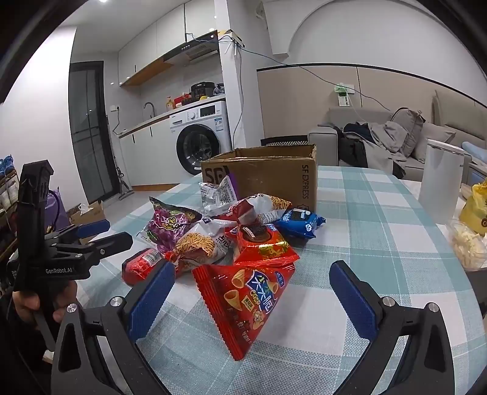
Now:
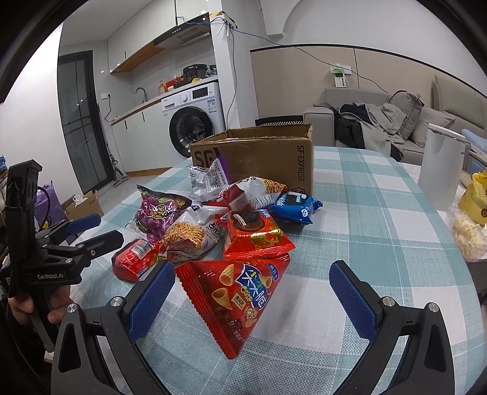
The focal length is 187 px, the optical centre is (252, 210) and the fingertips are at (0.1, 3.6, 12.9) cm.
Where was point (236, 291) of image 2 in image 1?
[245, 294]
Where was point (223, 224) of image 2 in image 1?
[232, 237]
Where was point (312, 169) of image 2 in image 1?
[316, 187]
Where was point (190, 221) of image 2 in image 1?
[202, 233]
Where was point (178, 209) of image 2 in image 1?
[188, 222]
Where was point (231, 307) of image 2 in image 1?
[241, 308]
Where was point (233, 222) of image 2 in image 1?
[242, 234]
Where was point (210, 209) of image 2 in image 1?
[220, 222]
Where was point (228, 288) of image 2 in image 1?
[239, 290]
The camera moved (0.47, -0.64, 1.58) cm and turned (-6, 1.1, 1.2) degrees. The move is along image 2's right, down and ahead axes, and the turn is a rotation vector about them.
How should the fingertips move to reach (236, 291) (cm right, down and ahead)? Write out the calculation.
Same point in image 1: (245, 294)
Lens distortion: small
With the camera's turn undone = (245, 294) rotated by (6, -1.1, -1.2) degrees = (243, 272)
Shift in y = 272 - 291 = -19 px
Pixels from centre = 272 - 210 = 62 px
Depth = (focal length · move down - pixels from centre · move ahead) / shift = (187 · (-0.64) - 62 · 1.58) / (-19) = (-119.68 - 97.96) / (-19) = -217.64 / (-19) = 11.5 cm
Right of the camera ≈ -1.1 cm
Down from the camera ≈ 5.4 cm
From the fingertips = (right, down, depth) - fingertips = (-1.1, 5.4, 11.5) - (0.1, 3.6, 12.9) = (-1.2, 1.8, -1.4) cm
Would closing now pinch that exact spot? maybe
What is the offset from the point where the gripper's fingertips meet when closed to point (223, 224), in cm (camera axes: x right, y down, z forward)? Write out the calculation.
Same point in image 1: (232, 237)
Lens distortion: small
With the camera's turn undone = (232, 237) rotated by (6, -1.1, -1.2) degrees = (229, 218)
Shift in x = 229 - 223 = 6 px, too small to triangulate
Depth ≈ 20.6 cm
Right of the camera = (x - centre x) · depth / focal length = (223 - 252) · 20.6 / 187 = -3.2 cm
Down from the camera = (y - centre y) · depth / focal length = (224 - 210) · 20.6 / 187 = 1.5 cm
From the fingertips = (right, down, depth) - fingertips = (-3.2, 1.5, 20.6) - (0.1, 3.6, 12.9) = (-3.3, -2.1, 7.7) cm
Would closing now pinch that exact spot? no
